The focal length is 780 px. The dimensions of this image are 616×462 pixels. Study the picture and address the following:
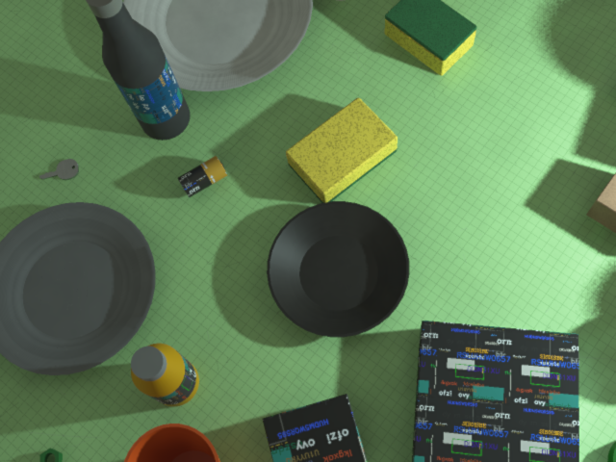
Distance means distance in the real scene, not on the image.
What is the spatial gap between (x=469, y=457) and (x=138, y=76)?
49.0 cm

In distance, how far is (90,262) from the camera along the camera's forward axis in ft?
2.803

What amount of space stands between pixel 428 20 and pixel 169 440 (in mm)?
538

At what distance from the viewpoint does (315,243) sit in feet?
2.758

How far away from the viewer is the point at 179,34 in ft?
3.121

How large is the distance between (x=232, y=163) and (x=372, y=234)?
0.185 m

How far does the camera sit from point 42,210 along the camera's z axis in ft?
2.840

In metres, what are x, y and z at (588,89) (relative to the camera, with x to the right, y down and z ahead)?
(0.320, -0.162, 0.884)

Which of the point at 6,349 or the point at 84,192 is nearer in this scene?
the point at 6,349

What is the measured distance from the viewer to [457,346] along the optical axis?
0.757 m

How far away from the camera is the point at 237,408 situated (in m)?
0.789

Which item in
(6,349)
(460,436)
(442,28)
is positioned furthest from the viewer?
(442,28)

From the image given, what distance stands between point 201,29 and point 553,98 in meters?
0.427

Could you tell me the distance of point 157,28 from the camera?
0.953 m

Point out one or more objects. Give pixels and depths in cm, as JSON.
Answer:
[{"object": "bottle", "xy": [164, 374], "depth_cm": 71.4}, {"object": "key", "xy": [64, 170], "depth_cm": 89.8}, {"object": "plate", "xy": [72, 288], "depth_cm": 84.5}]

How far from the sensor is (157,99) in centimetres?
82.6

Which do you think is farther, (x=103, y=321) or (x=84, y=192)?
(x=84, y=192)

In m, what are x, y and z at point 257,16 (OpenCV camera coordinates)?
(-0.062, -0.263, 0.951)
